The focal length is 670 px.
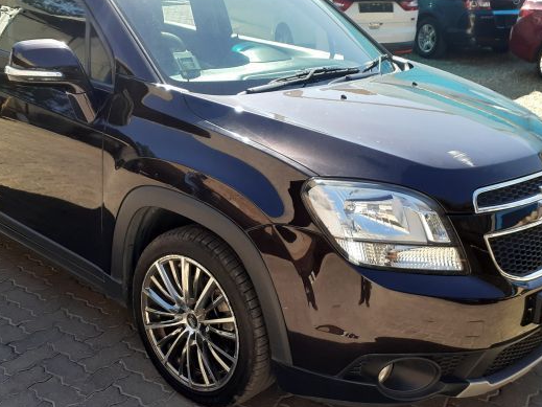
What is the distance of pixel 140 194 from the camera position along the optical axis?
2748 millimetres

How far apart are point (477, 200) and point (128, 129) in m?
1.41

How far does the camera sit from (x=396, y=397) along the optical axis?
2.41 metres

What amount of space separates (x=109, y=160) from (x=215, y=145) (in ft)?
1.96

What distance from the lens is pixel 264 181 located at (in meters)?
2.38

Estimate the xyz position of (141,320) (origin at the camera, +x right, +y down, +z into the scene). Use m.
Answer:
(-0.58, 0.52, 2.98)

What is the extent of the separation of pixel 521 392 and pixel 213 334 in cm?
145

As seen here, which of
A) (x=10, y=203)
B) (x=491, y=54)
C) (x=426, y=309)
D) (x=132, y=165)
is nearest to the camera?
(x=426, y=309)

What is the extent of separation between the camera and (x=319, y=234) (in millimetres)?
2293

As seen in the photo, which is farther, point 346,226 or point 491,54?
point 491,54

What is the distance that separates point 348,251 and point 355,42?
177 centimetres

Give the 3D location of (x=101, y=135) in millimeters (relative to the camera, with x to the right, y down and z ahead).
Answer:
(-731, -293, 2876)

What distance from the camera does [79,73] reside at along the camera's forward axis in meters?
2.91

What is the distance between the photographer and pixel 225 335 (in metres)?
2.67

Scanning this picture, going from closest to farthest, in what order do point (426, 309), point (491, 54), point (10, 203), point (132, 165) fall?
point (426, 309) < point (132, 165) < point (10, 203) < point (491, 54)

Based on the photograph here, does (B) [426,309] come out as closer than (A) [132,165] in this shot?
Yes

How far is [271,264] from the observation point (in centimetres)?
239

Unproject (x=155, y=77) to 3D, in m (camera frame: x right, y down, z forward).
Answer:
(-0.48, -0.52, 2.76)

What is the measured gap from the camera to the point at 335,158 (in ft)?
7.72

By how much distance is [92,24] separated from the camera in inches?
115

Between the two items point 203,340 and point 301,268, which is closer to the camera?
point 301,268

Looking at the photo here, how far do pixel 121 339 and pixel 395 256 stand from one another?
1.69m

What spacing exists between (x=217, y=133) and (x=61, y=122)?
916 millimetres
